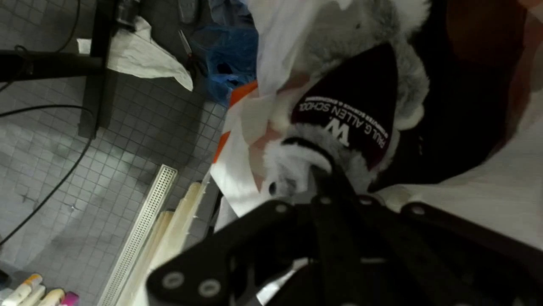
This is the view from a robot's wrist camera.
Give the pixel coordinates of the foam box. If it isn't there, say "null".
null
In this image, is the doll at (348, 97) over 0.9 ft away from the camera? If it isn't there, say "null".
no
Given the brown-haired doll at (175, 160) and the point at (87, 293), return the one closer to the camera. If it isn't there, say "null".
null
